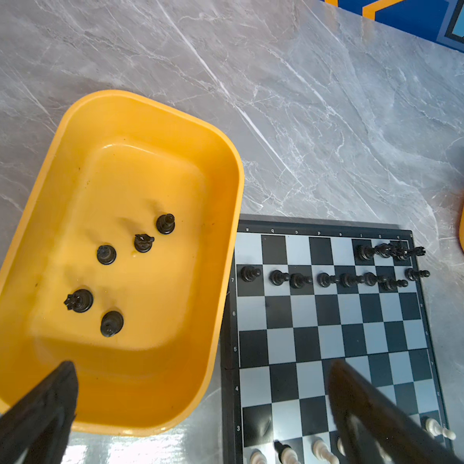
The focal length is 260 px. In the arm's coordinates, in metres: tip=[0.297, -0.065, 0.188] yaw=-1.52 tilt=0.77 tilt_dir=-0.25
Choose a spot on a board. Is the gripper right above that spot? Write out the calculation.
Board: at (289, 329)
Going straight down, the gripper lands at: (152, 331)
Gap right in the image ≈ 0.144 m
Gap up in the image ≈ -0.003 m
Image right, in the arm's axes = (cos(yaw), sin(yaw)) = (cos(-1.52), sin(-1.52)) = (0.051, -0.999)
Image up, in the arm's axes = (-sin(yaw), cos(yaw)) = (0.999, 0.051)
Move = gap right * image right + gap up * image up = 0.144 * (0.051, -0.999) + (-0.003) * (0.999, 0.051) = (0.004, -0.144) m
Target = tip + move = (0.297, -0.065) + (0.004, -0.144) = (0.301, -0.209) m
Length of the move = sqrt(0.004^2 + (-0.144)^2) = 0.144 m
Lined up (within 0.02 m)? 0.144 >= 0.02, so no
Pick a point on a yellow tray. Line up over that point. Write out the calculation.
Yellow tray: at (137, 161)
Going straight down, the gripper lands at: (152, 331)
Gap right in the image ≈ -0.024 m
Gap up in the image ≈ 0.164 m
Image right, in the arm's axes = (cos(yaw), sin(yaw)) = (cos(-1.52), sin(-1.52)) = (0.051, -0.999)
Image up, in the arm's axes = (-sin(yaw), cos(yaw)) = (0.999, 0.051)
Move = gap right * image right + gap up * image up = -0.024 * (0.051, -0.999) + 0.164 * (0.999, 0.051) = (0.163, 0.032) m
Target = tip + move = (0.297, -0.065) + (0.163, 0.032) = (0.460, -0.033) m
Length of the move = sqrt(0.163^2 + 0.032^2) = 0.166 m
Lined up already (within 0.02 m)? 0.166 >= 0.02, so no
